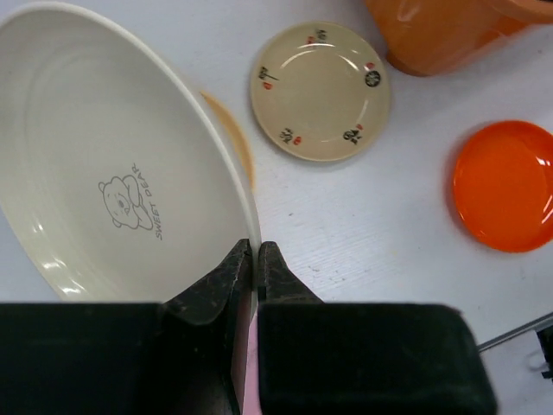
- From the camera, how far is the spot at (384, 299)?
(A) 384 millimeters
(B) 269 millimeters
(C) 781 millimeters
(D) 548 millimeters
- (A)
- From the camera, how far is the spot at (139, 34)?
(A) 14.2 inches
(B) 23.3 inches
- (A)
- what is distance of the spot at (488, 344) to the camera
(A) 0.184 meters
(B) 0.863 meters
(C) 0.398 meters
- (C)
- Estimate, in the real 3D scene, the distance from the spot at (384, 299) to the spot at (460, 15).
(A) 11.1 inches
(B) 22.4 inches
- (A)
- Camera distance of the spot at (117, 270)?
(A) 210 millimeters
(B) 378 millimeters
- (A)
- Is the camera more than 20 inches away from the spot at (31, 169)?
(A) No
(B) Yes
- (A)
